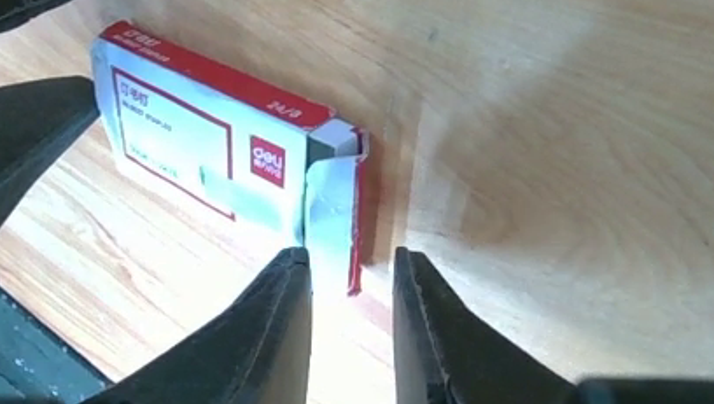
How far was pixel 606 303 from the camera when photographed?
0.14 metres

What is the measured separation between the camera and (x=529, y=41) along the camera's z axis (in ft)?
0.40

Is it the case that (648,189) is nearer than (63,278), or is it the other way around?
(648,189)

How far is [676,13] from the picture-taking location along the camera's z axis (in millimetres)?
105

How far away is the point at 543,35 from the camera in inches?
4.71

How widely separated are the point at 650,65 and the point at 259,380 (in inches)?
2.87

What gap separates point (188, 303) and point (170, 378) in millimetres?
159

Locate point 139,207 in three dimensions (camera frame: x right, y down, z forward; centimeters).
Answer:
(-6.6, 0.2, 22.8)

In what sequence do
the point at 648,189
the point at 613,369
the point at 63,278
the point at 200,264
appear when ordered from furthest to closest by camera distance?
the point at 63,278, the point at 200,264, the point at 613,369, the point at 648,189

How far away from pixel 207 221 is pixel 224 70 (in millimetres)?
53

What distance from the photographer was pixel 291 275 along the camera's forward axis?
0.411 feet

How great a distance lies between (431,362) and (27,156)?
115 mm

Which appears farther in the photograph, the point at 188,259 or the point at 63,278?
the point at 63,278

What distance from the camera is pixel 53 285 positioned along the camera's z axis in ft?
0.99

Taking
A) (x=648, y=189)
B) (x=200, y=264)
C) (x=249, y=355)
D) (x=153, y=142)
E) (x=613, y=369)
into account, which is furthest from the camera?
(x=200, y=264)

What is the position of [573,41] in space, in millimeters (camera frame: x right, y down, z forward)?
(34, -25, 117)

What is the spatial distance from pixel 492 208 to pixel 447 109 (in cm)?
2.1

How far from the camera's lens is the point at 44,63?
8.81 inches

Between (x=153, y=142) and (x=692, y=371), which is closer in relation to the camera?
(x=692, y=371)

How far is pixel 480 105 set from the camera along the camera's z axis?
134 millimetres

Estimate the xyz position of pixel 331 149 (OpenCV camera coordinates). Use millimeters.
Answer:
(-5, -11, 149)

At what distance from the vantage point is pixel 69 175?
0.25 m

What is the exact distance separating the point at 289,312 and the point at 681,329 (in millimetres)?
68
